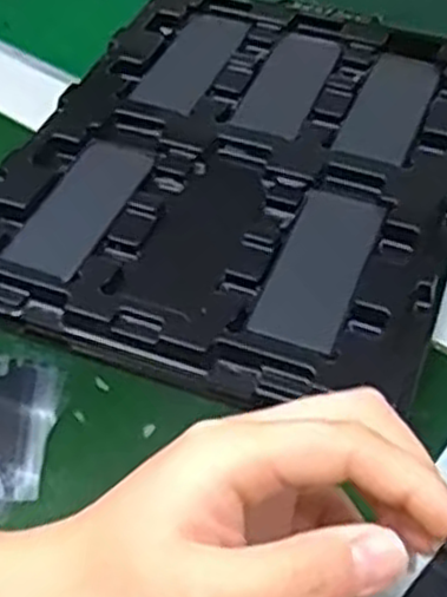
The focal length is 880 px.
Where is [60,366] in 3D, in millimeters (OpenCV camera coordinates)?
(-70, 29, 377)

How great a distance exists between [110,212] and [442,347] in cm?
16.4

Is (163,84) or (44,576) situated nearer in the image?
(44,576)

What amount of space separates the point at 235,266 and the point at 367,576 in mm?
190

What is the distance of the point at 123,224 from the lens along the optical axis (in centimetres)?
40.8

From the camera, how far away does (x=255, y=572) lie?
0.719ft

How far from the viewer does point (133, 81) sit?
48.0cm

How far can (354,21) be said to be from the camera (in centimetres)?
51.3

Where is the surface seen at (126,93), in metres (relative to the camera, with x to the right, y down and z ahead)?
(-0.053, -0.112, 0.475)

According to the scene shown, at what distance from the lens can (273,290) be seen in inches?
14.90

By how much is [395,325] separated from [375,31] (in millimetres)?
223

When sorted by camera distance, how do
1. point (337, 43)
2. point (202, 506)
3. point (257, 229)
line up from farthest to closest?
point (337, 43)
point (257, 229)
point (202, 506)

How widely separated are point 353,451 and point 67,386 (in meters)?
0.17

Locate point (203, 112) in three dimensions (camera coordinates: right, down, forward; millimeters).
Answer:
(-11, -98, 458)

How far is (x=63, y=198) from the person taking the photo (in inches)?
16.45

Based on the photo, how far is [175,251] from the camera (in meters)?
0.40

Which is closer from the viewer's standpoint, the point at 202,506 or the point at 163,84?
the point at 202,506

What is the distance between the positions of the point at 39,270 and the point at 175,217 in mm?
70

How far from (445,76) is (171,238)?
19.3cm

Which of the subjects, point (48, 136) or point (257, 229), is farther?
point (48, 136)

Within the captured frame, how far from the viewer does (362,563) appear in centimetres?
22.0

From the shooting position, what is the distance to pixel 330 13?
1.707 ft

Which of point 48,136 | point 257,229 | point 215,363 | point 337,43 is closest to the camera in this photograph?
point 215,363
